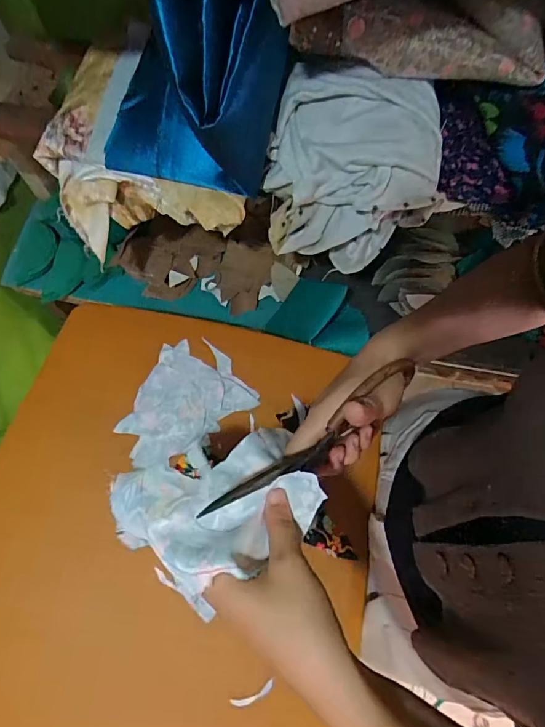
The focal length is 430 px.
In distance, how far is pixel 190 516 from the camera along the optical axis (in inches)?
11.55

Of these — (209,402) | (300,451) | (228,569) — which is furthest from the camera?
(209,402)

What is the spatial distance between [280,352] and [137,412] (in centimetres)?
20.9

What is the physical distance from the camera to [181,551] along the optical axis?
276mm

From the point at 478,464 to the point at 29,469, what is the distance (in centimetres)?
85.3

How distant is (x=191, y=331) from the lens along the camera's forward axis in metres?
0.63

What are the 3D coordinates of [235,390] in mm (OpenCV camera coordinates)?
(-51, 36, 586)

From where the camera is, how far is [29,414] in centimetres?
87.1

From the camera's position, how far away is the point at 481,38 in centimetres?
40.4

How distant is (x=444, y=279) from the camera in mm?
714

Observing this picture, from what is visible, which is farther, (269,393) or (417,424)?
(269,393)

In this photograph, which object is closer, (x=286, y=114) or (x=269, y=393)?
(x=286, y=114)

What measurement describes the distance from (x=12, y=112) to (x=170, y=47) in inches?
13.75

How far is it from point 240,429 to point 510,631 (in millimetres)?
384

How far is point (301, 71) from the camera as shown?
0.45 m

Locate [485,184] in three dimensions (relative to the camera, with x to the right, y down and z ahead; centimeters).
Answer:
(22.6, -19.0, 46.4)

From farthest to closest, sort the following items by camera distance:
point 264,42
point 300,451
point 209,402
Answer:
point 209,402 → point 264,42 → point 300,451

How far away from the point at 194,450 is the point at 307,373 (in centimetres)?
18.1

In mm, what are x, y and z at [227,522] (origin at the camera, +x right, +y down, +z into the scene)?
(-31, 107, 296)

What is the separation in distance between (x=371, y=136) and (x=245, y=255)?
1.173 feet

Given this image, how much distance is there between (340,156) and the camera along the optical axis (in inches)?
17.26

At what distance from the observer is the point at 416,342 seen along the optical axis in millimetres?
355

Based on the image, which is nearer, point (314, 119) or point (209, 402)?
point (314, 119)
